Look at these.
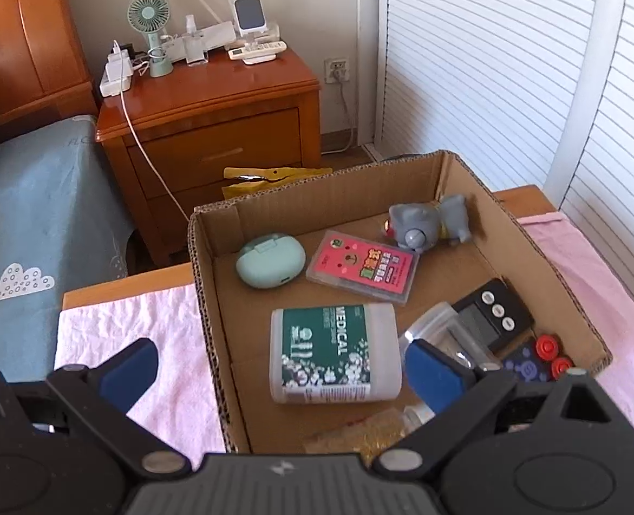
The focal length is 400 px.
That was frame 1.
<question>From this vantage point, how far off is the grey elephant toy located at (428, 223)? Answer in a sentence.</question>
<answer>The camera is separated from the grey elephant toy located at (428, 223) by 0.330 m.</answer>
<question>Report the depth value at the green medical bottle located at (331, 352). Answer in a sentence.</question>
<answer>The camera's distance to the green medical bottle located at (331, 352) comes out to 0.251 m.</answer>
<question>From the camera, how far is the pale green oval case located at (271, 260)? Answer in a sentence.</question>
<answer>Looking through the camera, the pale green oval case located at (271, 260) is about 0.335 m away.</answer>
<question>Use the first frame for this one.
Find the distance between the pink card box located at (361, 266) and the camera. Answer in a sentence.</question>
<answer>The pink card box located at (361, 266) sits 0.343 m from the camera.</answer>
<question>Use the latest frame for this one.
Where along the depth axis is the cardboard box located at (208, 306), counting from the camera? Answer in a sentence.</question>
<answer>From where the picture was taken, the cardboard box located at (208, 306) is about 0.274 m away.</answer>
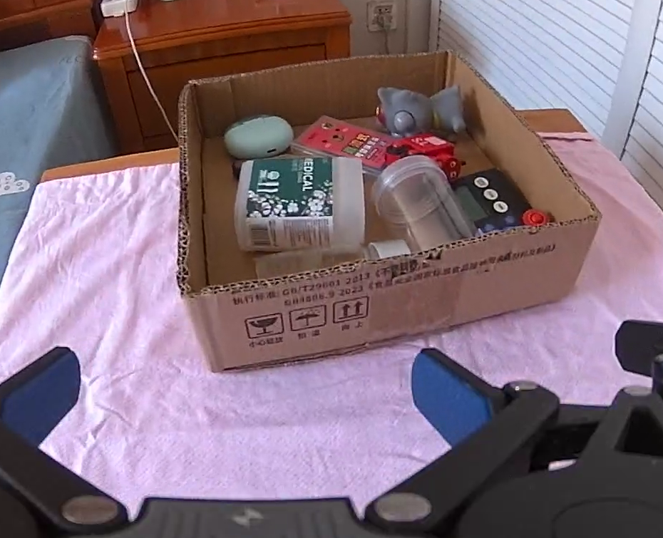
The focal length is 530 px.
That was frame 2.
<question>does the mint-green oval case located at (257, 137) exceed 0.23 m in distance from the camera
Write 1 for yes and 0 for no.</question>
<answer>1</answer>
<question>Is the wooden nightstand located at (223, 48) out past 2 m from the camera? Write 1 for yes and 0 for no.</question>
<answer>0</answer>
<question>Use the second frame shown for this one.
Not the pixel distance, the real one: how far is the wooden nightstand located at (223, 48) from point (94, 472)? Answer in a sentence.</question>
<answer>The vector from the wooden nightstand located at (223, 48) to point (94, 472) has a length of 0.806 m.</answer>
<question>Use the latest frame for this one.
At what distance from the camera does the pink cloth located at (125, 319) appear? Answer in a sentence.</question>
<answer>The estimated depth of the pink cloth located at (125, 319) from the camera is 0.345 m.</answer>
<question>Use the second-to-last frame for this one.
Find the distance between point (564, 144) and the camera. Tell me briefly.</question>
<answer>In camera coordinates, point (564, 144) has a depth of 0.566 m.</answer>
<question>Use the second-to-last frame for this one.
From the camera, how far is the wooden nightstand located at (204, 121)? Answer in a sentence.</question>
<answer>Along the camera's viewing axis, the wooden nightstand located at (204, 121) is 0.766 m out.</answer>
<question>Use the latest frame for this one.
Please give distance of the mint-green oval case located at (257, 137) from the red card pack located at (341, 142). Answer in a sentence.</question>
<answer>The Euclidean distance from the mint-green oval case located at (257, 137) to the red card pack located at (341, 142) measures 0.071 m.</answer>
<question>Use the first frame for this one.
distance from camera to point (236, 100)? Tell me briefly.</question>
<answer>Point (236, 100) appears at a camera distance of 0.755 m.</answer>
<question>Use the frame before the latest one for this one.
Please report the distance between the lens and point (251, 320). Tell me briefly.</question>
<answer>The camera sees point (251, 320) at a depth of 0.325 m.</answer>
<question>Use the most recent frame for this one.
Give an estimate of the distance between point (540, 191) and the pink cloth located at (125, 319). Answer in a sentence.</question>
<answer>The real-world distance between point (540, 191) and the pink cloth located at (125, 319) is approximately 0.309 m.</answer>
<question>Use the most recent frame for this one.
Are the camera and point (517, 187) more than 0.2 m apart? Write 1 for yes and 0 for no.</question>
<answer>1</answer>
